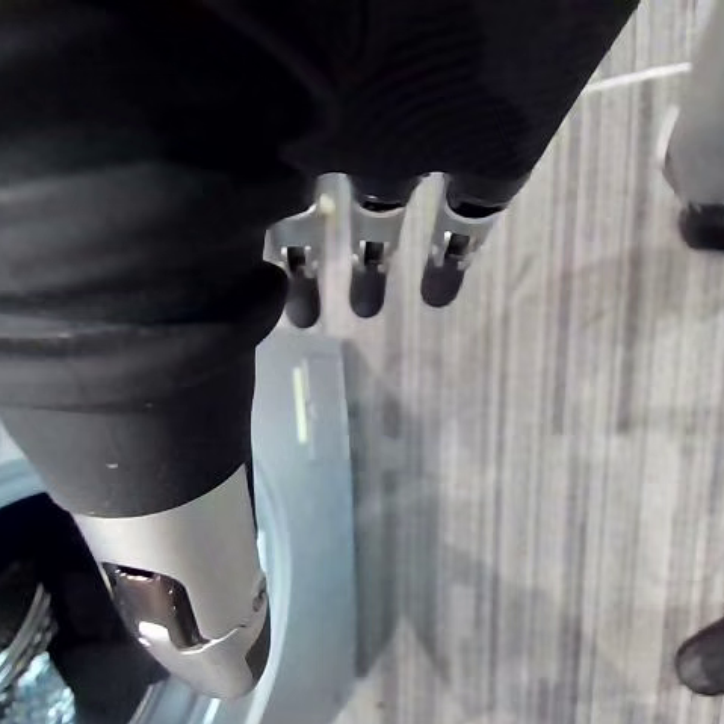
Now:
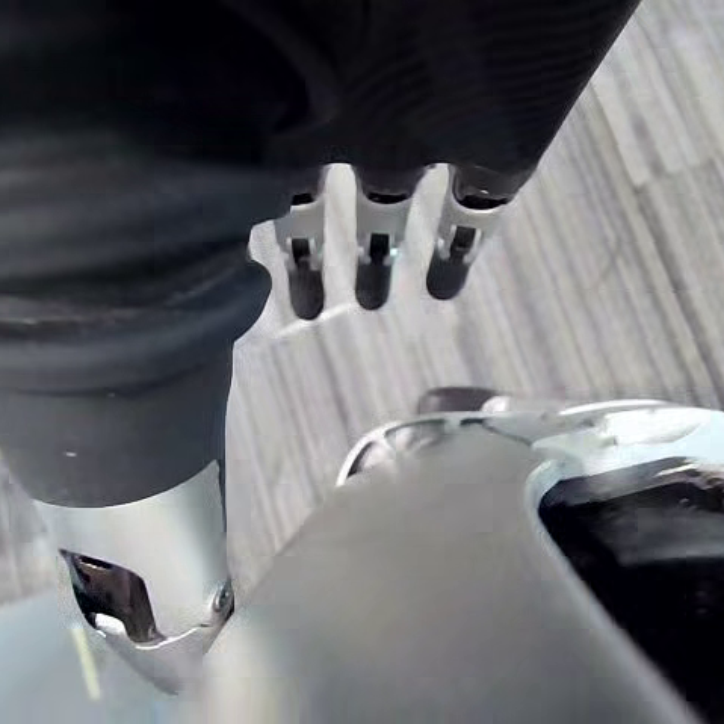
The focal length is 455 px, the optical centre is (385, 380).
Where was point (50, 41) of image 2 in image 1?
on the gripper
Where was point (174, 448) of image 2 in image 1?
on the gripper
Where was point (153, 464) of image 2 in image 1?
on the gripper
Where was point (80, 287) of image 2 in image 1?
on the gripper
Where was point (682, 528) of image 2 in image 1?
out of view
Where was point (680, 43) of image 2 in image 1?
out of view
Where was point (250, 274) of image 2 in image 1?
on the gripper
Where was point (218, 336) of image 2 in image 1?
on the gripper
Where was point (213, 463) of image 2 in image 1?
on the gripper
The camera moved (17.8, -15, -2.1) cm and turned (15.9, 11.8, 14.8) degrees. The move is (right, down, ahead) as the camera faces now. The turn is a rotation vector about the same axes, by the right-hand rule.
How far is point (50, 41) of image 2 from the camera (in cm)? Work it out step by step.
Same point in image 1: it moves with the camera, so can't triangulate
Estimated depth ≈ 3.0 cm
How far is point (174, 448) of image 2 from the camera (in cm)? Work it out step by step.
Same point in image 1: it moves with the camera, so can't triangulate
Estimated depth ≈ 6.2 cm
